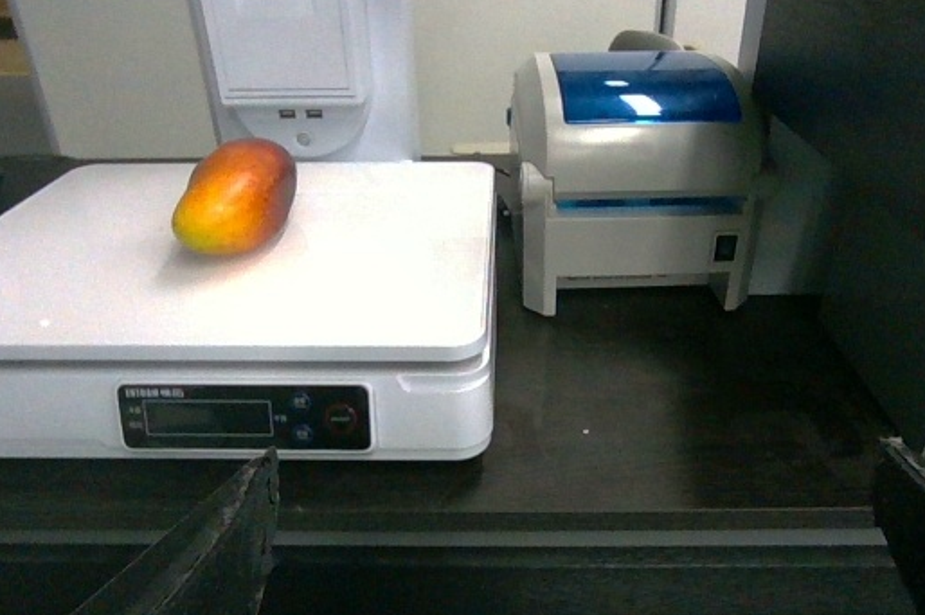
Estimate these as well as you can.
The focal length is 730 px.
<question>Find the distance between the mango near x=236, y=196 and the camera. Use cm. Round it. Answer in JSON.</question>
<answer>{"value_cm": 43}</answer>
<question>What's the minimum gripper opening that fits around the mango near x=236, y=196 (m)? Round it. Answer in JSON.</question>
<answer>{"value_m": 0.06}</answer>
